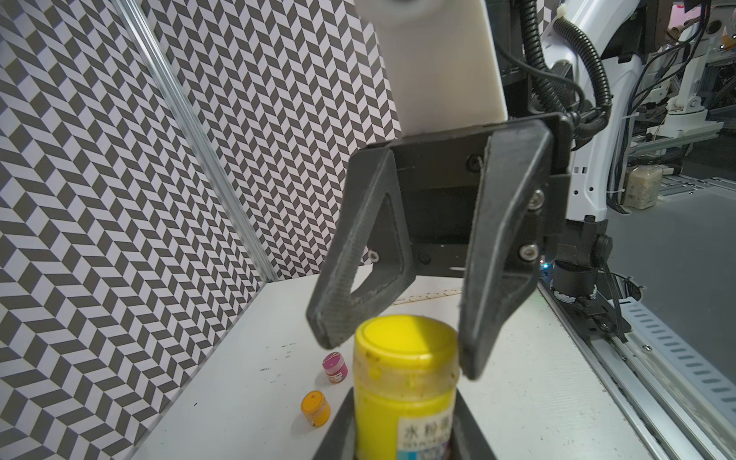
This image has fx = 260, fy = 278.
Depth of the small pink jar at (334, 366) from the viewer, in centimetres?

Looks like 42.2 centimetres.

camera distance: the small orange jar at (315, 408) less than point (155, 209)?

yes

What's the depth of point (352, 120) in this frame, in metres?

Maybe 0.626 metres.

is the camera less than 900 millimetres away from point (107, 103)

yes

